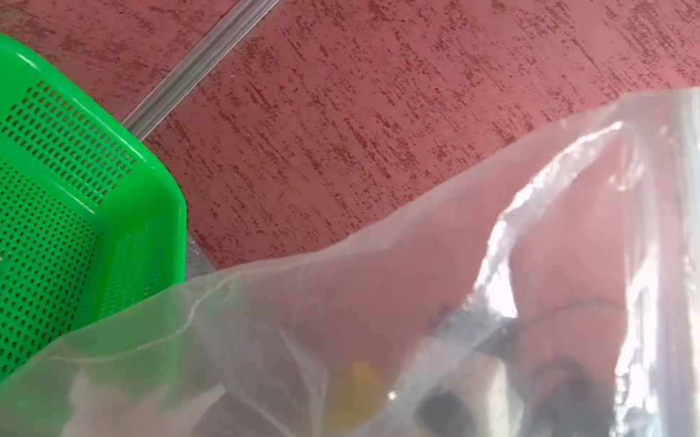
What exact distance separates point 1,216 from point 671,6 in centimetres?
88.6

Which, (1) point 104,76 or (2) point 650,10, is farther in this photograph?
(2) point 650,10

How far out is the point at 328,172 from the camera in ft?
2.579

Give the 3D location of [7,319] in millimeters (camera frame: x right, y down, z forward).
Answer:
(-285, 78, 382)

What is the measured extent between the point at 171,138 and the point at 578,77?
2.180ft

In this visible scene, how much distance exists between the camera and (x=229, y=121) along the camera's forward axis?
0.801 meters

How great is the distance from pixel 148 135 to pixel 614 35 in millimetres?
760

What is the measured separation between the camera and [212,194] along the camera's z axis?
81.6cm

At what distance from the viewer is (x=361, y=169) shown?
779mm

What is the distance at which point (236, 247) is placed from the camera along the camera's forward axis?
2.683ft

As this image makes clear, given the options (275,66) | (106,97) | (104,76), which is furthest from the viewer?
(275,66)

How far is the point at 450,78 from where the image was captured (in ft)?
2.460

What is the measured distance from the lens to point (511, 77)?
73.9 centimetres

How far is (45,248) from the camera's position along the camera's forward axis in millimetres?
462

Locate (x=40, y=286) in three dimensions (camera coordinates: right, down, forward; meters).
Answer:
(-0.290, 0.059, 0.431)

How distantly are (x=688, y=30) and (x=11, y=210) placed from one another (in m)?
0.892

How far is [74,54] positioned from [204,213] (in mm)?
328

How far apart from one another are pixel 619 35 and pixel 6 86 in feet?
2.626

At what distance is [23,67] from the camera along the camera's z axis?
471mm

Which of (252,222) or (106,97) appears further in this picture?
(252,222)

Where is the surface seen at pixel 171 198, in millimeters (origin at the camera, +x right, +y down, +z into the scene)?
(-217, -23, 562)

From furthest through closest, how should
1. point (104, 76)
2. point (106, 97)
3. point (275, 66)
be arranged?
point (275, 66), point (106, 97), point (104, 76)

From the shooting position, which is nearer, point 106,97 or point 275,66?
point 106,97
